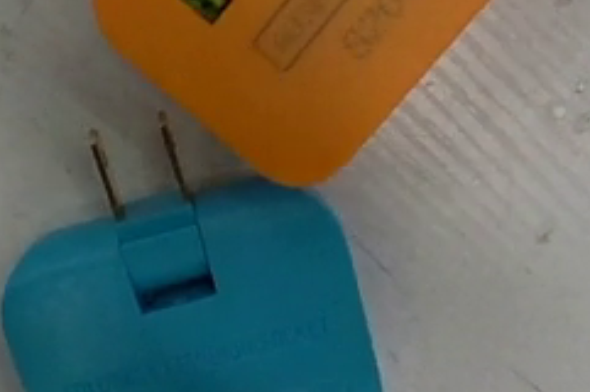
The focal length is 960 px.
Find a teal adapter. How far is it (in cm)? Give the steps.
Position in the image: (187, 334)
Opposite edges: (13, 356), (352, 270)
Span in pixels = √((352 − 13)² + (356 − 270)²) = 350 px
True span ≈ 6.4 cm
Distance = focal length × true span / span in pixels = 960 × 6.4 / 350 = 17.6 cm
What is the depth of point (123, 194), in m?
0.18
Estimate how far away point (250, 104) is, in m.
0.15
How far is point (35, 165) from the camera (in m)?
0.18
